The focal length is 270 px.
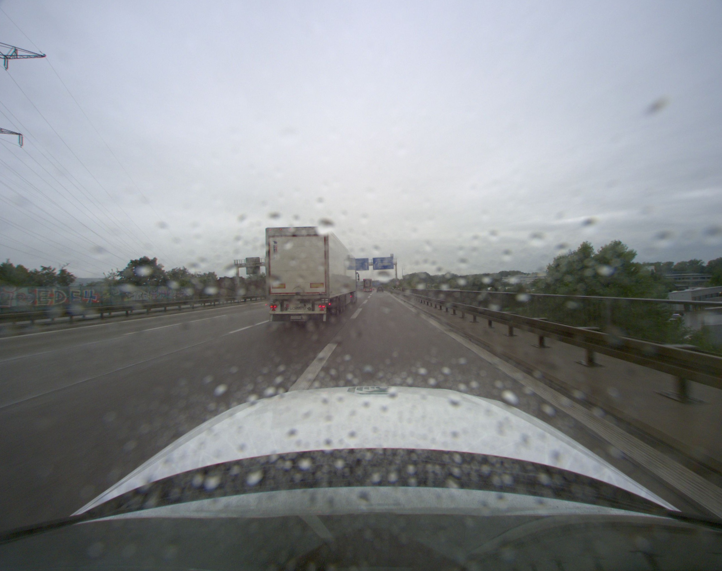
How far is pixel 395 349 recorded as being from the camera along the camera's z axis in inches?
256

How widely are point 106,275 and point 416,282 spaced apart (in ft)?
174

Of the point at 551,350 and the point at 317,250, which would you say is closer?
the point at 551,350

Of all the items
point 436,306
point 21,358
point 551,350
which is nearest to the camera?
point 551,350

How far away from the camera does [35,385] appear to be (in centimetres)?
453

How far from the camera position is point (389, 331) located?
918cm

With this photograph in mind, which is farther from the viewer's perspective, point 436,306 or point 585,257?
point 585,257

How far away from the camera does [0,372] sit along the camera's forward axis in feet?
17.5

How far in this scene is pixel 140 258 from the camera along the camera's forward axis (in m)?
45.0

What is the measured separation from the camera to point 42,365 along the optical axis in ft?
18.8

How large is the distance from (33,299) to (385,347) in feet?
127

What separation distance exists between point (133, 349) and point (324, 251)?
20.2ft

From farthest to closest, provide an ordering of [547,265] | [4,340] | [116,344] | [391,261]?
1. [391,261]
2. [547,265]
3. [4,340]
4. [116,344]

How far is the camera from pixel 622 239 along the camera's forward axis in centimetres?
2720

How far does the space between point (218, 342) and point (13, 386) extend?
12.9ft

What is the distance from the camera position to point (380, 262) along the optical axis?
77739 mm

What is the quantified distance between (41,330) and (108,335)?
388cm

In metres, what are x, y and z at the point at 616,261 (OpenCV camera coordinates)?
(25.26, -2.25, 27.29)

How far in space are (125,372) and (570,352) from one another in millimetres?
8548

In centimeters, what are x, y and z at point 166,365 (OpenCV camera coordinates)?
(-407, 165, 551)

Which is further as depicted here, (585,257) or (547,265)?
(547,265)

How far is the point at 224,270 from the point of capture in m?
9.56

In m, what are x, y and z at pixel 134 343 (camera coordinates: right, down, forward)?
(-6.79, 1.74, 7.94)
